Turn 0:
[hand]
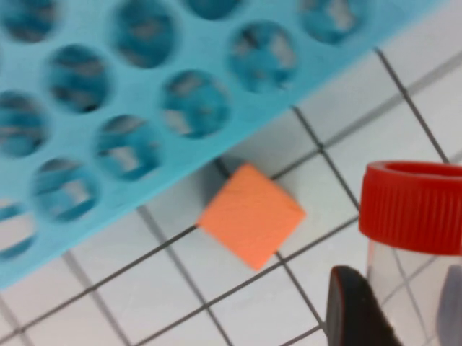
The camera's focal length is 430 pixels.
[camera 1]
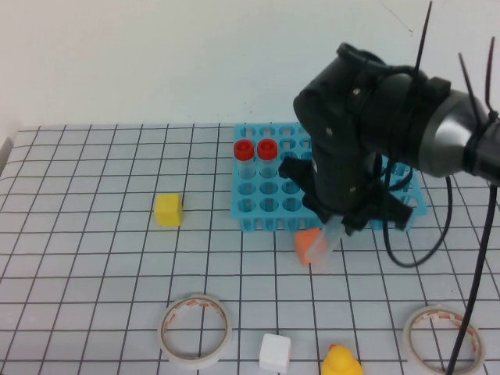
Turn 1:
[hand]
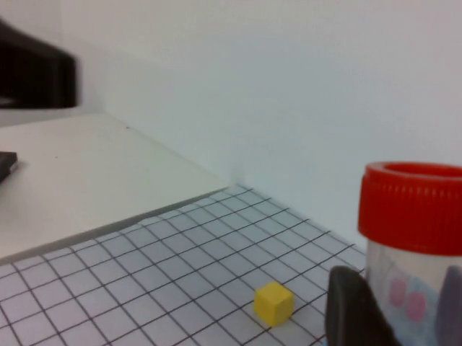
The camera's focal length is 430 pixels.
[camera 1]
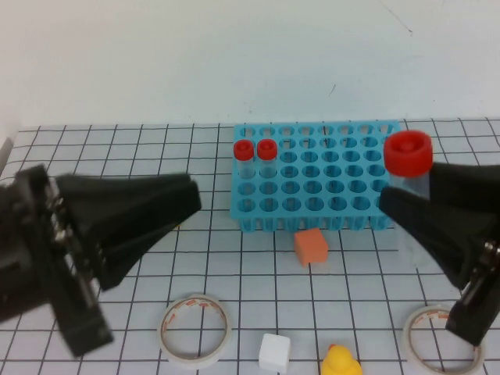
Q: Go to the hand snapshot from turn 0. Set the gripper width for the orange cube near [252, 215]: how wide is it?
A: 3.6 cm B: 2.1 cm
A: A
